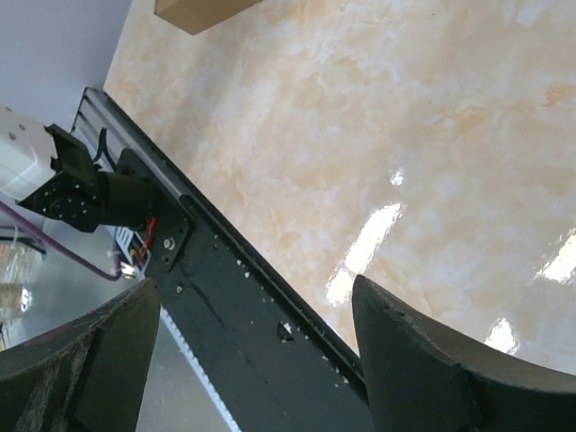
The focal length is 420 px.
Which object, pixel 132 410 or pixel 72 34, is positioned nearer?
pixel 132 410

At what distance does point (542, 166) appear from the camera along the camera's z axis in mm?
244

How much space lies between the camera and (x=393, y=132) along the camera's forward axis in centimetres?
30.9

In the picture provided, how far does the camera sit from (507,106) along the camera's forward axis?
26.0 centimetres

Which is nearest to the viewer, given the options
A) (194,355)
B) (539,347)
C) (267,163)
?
(539,347)

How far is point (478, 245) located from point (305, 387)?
17.1 cm

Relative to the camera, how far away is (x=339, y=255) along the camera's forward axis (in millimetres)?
328

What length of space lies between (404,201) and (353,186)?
45 millimetres

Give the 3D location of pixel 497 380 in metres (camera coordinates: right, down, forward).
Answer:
(0.033, 0.026, 0.066)

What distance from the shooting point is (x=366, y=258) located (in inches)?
12.30

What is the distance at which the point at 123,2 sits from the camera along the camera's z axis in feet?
2.13

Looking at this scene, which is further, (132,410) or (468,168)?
(468,168)

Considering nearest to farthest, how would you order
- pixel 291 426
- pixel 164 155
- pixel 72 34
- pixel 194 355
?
pixel 291 426 → pixel 194 355 → pixel 164 155 → pixel 72 34

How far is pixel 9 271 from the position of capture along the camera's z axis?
804 millimetres

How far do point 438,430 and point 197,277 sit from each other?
1.239ft

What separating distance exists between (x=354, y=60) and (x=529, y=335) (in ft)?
0.76

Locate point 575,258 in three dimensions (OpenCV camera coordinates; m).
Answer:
(0.154, 0.023, 0.229)

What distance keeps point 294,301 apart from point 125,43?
488 mm

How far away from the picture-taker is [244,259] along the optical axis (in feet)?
1.31

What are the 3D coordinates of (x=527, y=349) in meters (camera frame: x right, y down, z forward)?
(0.135, 0.075, 0.238)

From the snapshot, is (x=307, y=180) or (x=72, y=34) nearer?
(x=307, y=180)

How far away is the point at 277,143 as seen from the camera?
1.261 ft

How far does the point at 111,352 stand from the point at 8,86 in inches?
27.24
